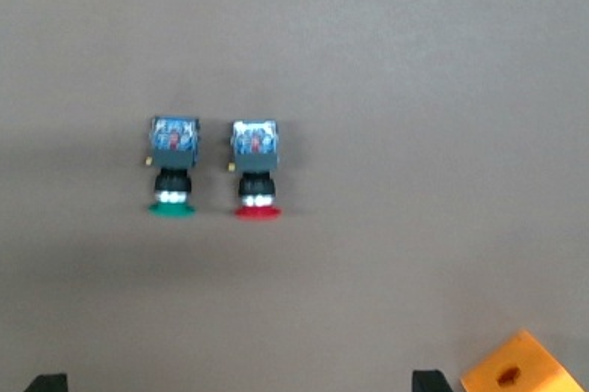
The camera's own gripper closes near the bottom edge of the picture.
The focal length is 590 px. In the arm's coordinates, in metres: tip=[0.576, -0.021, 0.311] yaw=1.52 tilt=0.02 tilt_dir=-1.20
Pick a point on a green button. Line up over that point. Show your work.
Green button: at (175, 165)
Going straight down, the gripper lands at: (270, 198)
Gap right in the picture ≈ -0.072 m
Gap up in the picture ≈ 0.027 m
Picture right, in the arm's axes = (cos(yaw), sin(yaw)) = (cos(1.52), sin(1.52)) = (0.051, 0.999)
Picture up, in the arm's axes = (-sin(yaw), cos(yaw)) = (-0.999, 0.051)
Move = gap right × picture right + gap up × picture up = -0.072 × (0.051, 0.999) + 0.027 × (-0.999, 0.051) = (-0.031, -0.071) m
New position = tip + move = (0.576, -0.021) + (-0.031, -0.071) = (0.545, -0.092) m
Distance to move = √((-0.031)² + (-0.071)²) = 0.077 m
Lined up to begin with (within 0.02 m)? 0.077 ≥ 0.02, so no
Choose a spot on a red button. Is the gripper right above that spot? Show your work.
Red button: at (256, 165)
Going straight down, the gripper lands at: (270, 198)
Gap right in the picture ≈ -0.009 m
Gap up in the picture ≈ 0.027 m
Picture right, in the arm's axes = (cos(yaw), sin(yaw)) = (cos(1.52), sin(1.52)) = (0.051, 0.999)
Picture up, in the arm's axes = (-sin(yaw), cos(yaw)) = (-0.999, 0.051)
Move = gap right × picture right + gap up × picture up = -0.009 × (0.051, 0.999) + 0.027 × (-0.999, 0.051) = (-0.027, -0.008) m
New position = tip + move = (0.576, -0.021) + (-0.027, -0.008) = (0.549, -0.029) m
Distance to move = √((-0.027)² + (-0.008)²) = 0.028 m
Lined up (within 0.02 m)? 0.028 ≥ 0.02, so no
